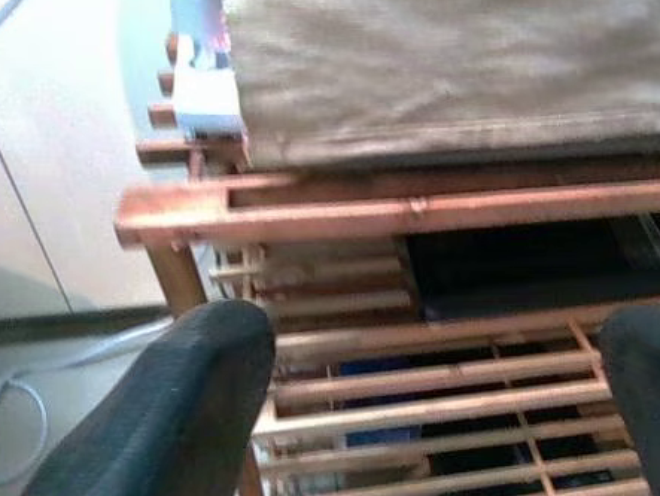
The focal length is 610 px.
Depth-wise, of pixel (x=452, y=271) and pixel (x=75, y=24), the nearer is pixel (x=452, y=271).
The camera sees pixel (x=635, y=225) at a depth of 522 millimetres.
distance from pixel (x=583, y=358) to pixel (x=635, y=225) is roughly 145 millimetres
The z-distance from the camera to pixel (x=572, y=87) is 302 millimetres.
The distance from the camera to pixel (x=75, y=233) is 911 millimetres.
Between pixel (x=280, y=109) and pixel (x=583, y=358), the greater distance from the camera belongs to pixel (x=583, y=358).
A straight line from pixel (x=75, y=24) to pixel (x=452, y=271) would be 531 millimetres long.
